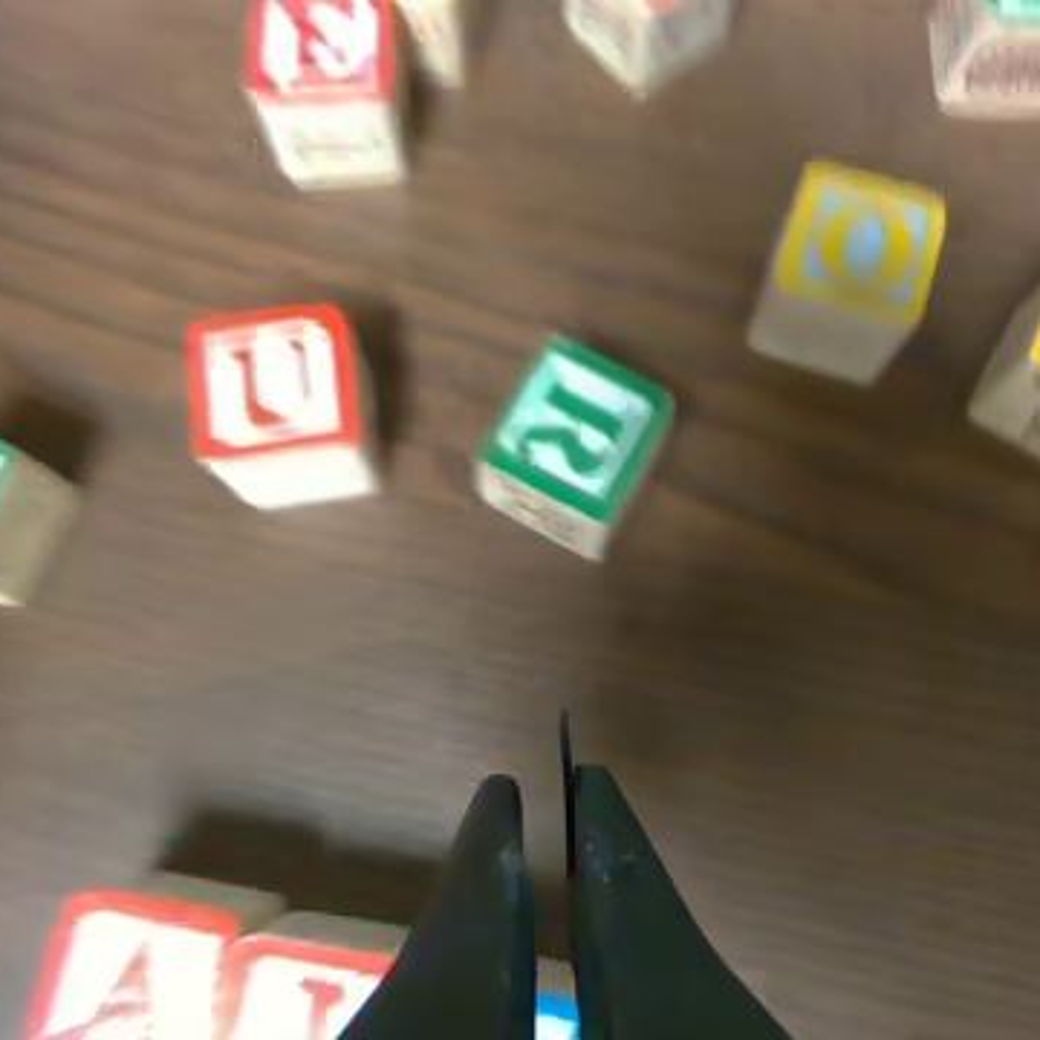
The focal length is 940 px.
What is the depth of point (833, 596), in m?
0.20
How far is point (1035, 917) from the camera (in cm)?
18.0
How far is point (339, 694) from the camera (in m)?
0.20
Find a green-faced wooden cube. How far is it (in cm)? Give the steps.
Location: (576, 437)
Opposite edges: (510, 410), (641, 482)
Span in the image = sqrt((641 - 510)^2 + (482 - 410)^2) = 149 px
True span ≈ 2.9 cm
Depth = focal length * true span / span in the image = 940 * 2.9 / 149 = 18.3 cm
